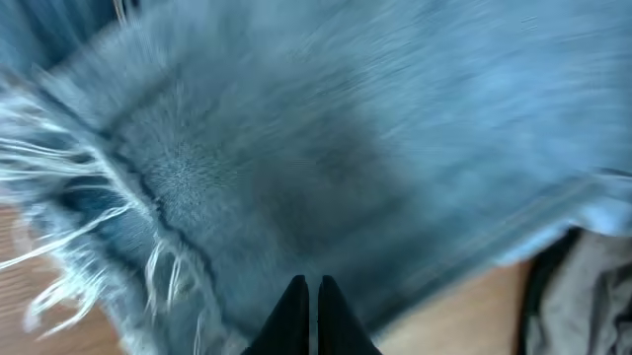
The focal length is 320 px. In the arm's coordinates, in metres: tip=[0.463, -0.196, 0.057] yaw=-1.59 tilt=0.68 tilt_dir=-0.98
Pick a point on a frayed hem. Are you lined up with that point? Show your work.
Frayed hem: at (109, 197)
Going straight down, the gripper lands at: (249, 247)
Gap right in the image ≈ -0.049 m
Gap up in the image ≈ 0.024 m
Image right, in the arm's axes = (cos(yaw), sin(yaw)) = (cos(-1.59), sin(-1.59)) = (-0.019, -1.000)
Image up, in the arm's axes = (-sin(yaw), cos(yaw)) = (1.000, -0.019)
Move = gap right × image right + gap up × image up = -0.049 × (-0.019, -1.000) + 0.024 × (1.000, -0.019) = (0.025, 0.049) m
Goal = tip + move = (0.463, -0.196) + (0.025, 0.049) = (0.488, -0.147) m
Length of the move = √(0.025² + 0.049²) = 0.055 m
Lined up (within 0.02 m)? 0.055 ≥ 0.02, so no
